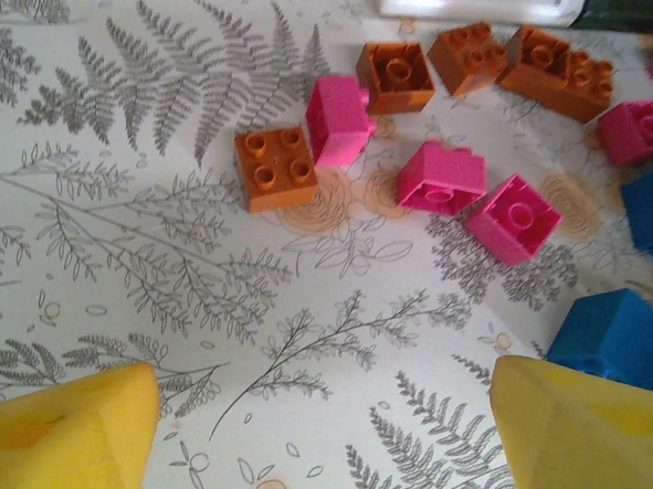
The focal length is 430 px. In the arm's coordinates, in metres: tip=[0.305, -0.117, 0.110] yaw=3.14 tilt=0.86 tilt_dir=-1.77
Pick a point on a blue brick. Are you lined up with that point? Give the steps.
Blue brick: pixel (611, 337)
Where the gripper would land if it went straight down: (275, 389)
Gap right in the picture ≈ 0.140 m
Gap up in the picture ≈ 0.018 m
Picture right, in the arm's axes = (cos(yaw), sin(yaw)) = (cos(3.14), sin(3.14)) = (-1.000, 0.002)
Picture up, in the arm's axes = (-sin(yaw), cos(yaw)) = (-0.002, -1.000)
Move = gap right · picture right + gap up · picture up = 0.140 · (-1.000, 0.002) + 0.018 · (-0.002, -1.000) = (-0.140, -0.018) m
Target = tip + move = (0.305, -0.117) + (-0.140, -0.018) = (0.165, -0.135) m
Distance to move = √((-0.140)² + (-0.018)²) = 0.141 m
Lined up (within 0.02 m)? 0.141 ≥ 0.02, so no
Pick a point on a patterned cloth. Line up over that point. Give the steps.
Patterned cloth: pixel (324, 337)
Where the gripper would land if it went straight down: (275, 389)
Gap right in the picture ≈ 0.021 m
Gap up in the picture ≈ 0.022 m
Picture right, in the arm's axes = (cos(yaw), sin(yaw)) = (cos(3.14), sin(3.14)) = (-1.000, 0.002)
Picture up, in the arm's axes = (-sin(yaw), cos(yaw)) = (-0.002, -1.000)
Move = gap right · picture right + gap up · picture up = 0.021 · (-1.000, 0.002) + 0.022 · (-0.002, -1.000) = (-0.021, -0.022) m
Target = tip + move = (0.305, -0.117) + (-0.021, -0.022) = (0.284, -0.139) m
Distance to move = √((-0.021)² + (-0.022)²) = 0.030 m
Lined up before moving (within 0.02 m)? 0.030 ≥ 0.02, so no
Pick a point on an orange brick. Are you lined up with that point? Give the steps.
Orange brick: pixel (280, 179)
Where the gripper would land if it went straight down: (275, 389)
Gap right in the picture ≈ -0.002 m
Gap up in the picture ≈ 0.086 m
Picture right, in the arm's axes = (cos(yaw), sin(yaw)) = (cos(3.14), sin(3.14)) = (-1.000, 0.002)
Picture up, in the arm's axes = (-sin(yaw), cos(yaw)) = (-0.002, -1.000)
Move = gap right · picture right + gap up · picture up = -0.002 · (-1.000, 0.002) + 0.086 · (-0.002, -1.000) = (0.002, -0.086) m
Target = tip + move = (0.305, -0.117) + (0.002, -0.086) = (0.307, -0.203) m
Distance to move = √(0.002² + (-0.086)²) = 0.086 m
Lined up (within 0.02 m)? 0.086 ≥ 0.02, so no
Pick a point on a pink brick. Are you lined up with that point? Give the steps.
Pink brick: pixel (515, 221)
Where the gripper would land if it went straight down: (275, 389)
Gap right in the picture ≈ 0.112 m
Gap up in the picture ≈ 0.074 m
Picture right, in the arm's axes = (cos(yaw), sin(yaw)) = (cos(3.14), sin(3.14)) = (-1.000, 0.002)
Picture up, in the arm's axes = (-sin(yaw), cos(yaw)) = (-0.002, -1.000)
Move = gap right · picture right + gap up · picture up = 0.112 · (-1.000, 0.002) + 0.074 · (-0.002, -1.000) = (-0.112, -0.074) m
Target = tip + move = (0.305, -0.117) + (-0.112, -0.074) = (0.193, -0.191) m
Distance to move = √((-0.112)² + (-0.074)²) = 0.134 m
Lined up (within 0.02 m)? 0.134 ≥ 0.02, so no
